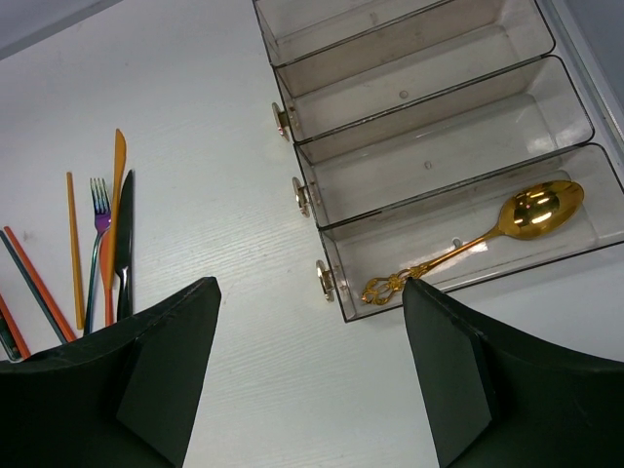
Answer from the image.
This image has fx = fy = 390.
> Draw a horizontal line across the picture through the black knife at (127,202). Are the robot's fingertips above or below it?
The robot's fingertips appear below the black knife at (127,202) in the picture.
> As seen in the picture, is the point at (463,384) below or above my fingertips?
The point at (463,384) appears below the fingertips in the picture.
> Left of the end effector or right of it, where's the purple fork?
Horizontally, the purple fork is offset from the gripper to the left.
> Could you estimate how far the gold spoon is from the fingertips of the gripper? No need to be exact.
Measured at the fingertips, my distance to the gold spoon is 249 mm.
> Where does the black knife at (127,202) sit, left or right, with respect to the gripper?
Measured against the claw, the black knife at (127,202) lies left.
